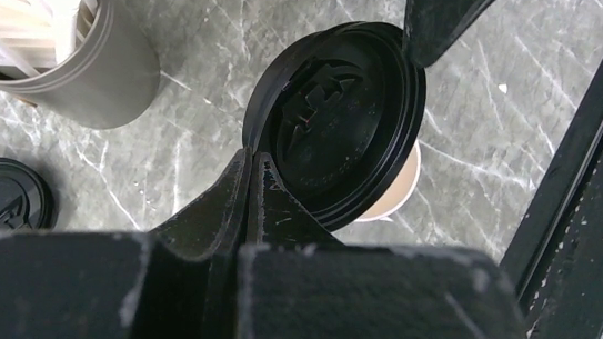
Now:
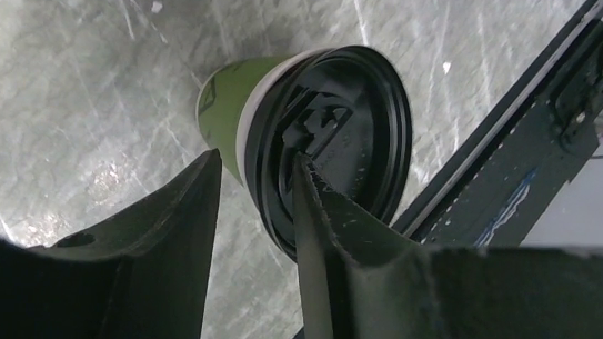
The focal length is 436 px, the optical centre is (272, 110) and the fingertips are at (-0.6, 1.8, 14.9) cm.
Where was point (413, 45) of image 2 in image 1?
[460, 82]
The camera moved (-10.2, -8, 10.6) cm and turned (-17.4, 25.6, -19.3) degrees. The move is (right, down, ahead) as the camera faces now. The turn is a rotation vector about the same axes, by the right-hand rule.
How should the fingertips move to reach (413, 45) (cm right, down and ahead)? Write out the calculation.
In image 1: (460, 82)
Lens distortion: small
With the camera's turn undone = (460, 82) rotated by (17.4, -25.6, 19.3) degrees = (281, -18)
Disparity in x = 281 - 413 = -132 px
Pixels from centre = 281 - 272 = 9 px
Depth = (focal length × move right - pixels from centre × move ahead) / disparity = (436 × (-10.2) - 9 × 10.6) / (-132) = (-4447.2 - 95.4) / (-132) = -4542.6 / (-132) = 34.4 cm
Right of the camera = (x - centre x) × depth / focal length = (413 - 272) × 34.4 / 436 = 11.1 cm
Down from the camera = (y - centre y) × depth / focal length = (45 - 110) × 34.4 / 436 = -5.1 cm
From the fingertips = (right, down, depth) - fingertips = (11.1, -5.1, 34.4) - (-0.6, 1.8, 14.9) = (11.7, -6.9, 19.5) cm
Between the fingers? no
